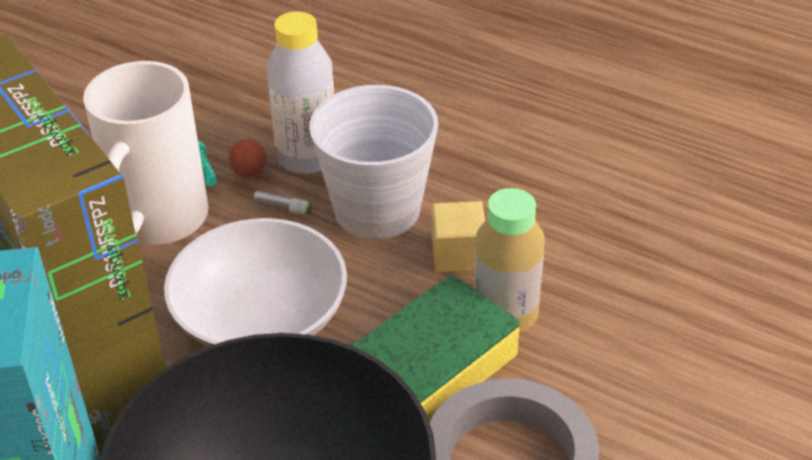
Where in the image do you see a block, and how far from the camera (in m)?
[455,235], 0.872 m

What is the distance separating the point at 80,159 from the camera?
0.67 meters

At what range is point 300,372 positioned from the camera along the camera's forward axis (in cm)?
76.2

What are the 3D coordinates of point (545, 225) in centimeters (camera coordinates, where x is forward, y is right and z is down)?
(93.0, 10.3, -0.3)

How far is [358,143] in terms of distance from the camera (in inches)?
37.09

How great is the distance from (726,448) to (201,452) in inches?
12.72

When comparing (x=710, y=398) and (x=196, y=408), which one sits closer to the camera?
(x=196, y=408)

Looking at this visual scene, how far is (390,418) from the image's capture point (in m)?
0.74

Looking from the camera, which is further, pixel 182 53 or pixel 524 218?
pixel 182 53

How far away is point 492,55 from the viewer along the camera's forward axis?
1.09 metres

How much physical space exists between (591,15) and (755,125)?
0.20m

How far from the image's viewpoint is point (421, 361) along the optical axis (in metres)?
0.79

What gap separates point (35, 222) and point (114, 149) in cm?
20.9

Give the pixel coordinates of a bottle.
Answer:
[297, 89]

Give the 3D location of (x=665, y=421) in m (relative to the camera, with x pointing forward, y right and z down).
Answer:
(0.796, 0.164, 0.121)

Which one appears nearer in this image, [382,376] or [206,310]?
[382,376]

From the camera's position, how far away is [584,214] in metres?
0.94

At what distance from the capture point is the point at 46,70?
1082mm

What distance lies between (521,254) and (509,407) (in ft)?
0.32
